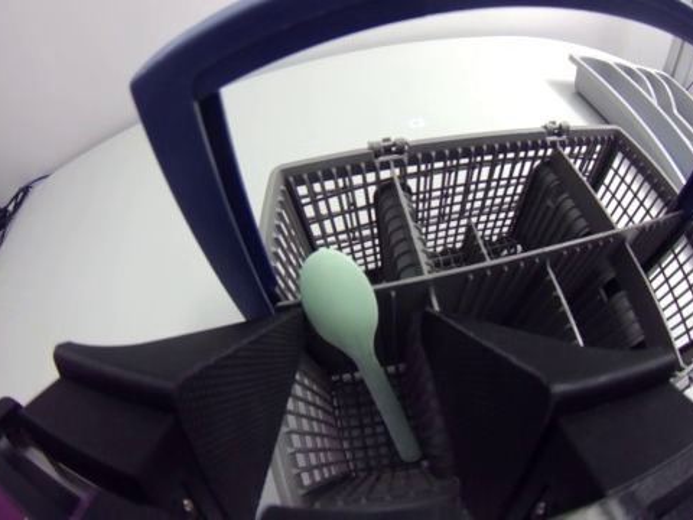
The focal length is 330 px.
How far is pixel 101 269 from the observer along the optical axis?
16.84 inches

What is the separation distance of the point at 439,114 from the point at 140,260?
51.9 cm

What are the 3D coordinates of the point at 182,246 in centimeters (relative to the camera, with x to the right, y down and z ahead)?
(-23.2, -1.6, 42.2)

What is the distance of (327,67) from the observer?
0.618m

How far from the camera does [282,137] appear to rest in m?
0.504

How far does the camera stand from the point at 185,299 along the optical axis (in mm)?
377

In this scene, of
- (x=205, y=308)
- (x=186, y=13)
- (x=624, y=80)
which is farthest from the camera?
(x=186, y=13)

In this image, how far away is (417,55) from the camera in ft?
1.966

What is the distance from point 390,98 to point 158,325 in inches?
19.95

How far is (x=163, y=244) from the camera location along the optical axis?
430 mm

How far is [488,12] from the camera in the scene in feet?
1.875

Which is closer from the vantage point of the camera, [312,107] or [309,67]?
[312,107]

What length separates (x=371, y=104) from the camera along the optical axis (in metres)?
0.514

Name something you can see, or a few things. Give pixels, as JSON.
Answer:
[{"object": "basket", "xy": [537, 247]}, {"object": "tray", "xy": [638, 87]}, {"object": "pale green spoon", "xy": [348, 325]}]

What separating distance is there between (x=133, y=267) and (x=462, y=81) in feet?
2.136

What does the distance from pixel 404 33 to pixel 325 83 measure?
24.7 cm

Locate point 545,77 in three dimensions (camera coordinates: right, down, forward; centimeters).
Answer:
(41.2, -37.6, 51.1)

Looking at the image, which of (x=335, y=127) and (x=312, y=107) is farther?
(x=312, y=107)
